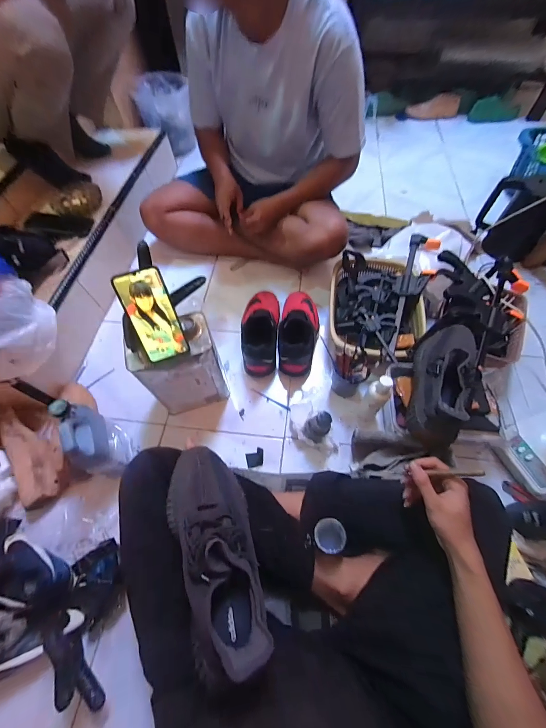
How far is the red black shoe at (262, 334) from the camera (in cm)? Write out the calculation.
Opposite edges: (262, 291), (256, 377)
True size across the line of sight ≈ 23.9 cm
Size in the image = √((262 - 256)² + (377 - 291)²) = 86 px
Focal length ≈ 300 px
Depth = focal length × true size / size in the image = 300 × 23.9 / 86 = 83.4 cm
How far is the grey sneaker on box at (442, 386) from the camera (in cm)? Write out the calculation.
Opposite edges: (451, 324), (436, 450)
True size across the line of sight ≈ 26.3 cm
Size in the image = √((451 - 436)² + (450 - 324)²) = 127 px
Depth = focal length × true size / size in the image = 300 × 26.3 / 127 = 62.1 cm
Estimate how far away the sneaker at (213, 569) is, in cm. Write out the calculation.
Opposite edges: (195, 447), (242, 685)
True size across the line of sight ≈ 34.5 cm
Size in the image = √((242 - 195)² + (685 - 447)²) = 243 px
Depth = focal length × true size / size in the image = 300 × 34.5 / 243 = 42.6 cm
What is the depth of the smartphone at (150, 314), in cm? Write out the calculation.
Opposite edges: (133, 271), (169, 358)
True size across the line of sight ≈ 16.9 cm
Size in the image = √((169 - 133)² + (358 - 271)²) = 94 px
Depth = focal length × true size / size in the image = 300 × 16.9 / 94 = 53.9 cm
